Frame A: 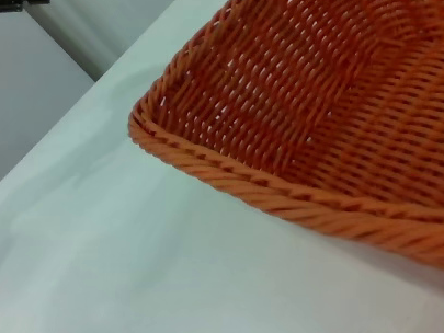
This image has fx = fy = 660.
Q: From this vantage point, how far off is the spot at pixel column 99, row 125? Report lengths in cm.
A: 70.0
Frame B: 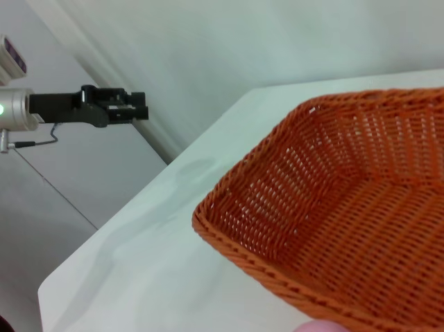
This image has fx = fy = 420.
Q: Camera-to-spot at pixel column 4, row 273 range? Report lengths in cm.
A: 160.0
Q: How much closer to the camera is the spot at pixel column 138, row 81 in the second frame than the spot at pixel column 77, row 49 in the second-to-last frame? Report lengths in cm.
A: 31.6
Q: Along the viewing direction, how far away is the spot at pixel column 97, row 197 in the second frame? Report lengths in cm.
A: 169.3
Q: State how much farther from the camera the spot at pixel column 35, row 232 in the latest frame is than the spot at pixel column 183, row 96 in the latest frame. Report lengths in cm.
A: 36.4
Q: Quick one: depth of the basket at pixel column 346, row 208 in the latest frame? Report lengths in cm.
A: 40.4
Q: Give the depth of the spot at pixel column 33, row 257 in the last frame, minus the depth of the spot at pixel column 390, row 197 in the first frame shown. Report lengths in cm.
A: 131.9
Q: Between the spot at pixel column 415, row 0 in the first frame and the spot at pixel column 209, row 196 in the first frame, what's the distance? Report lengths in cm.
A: 17.6
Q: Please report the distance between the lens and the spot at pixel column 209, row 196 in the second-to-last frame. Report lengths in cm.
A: 44.6
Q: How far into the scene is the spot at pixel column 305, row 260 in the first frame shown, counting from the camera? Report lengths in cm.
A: 34.0
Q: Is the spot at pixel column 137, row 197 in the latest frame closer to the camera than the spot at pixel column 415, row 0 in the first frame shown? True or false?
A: False
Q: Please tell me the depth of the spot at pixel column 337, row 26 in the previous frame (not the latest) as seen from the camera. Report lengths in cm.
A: 40.5
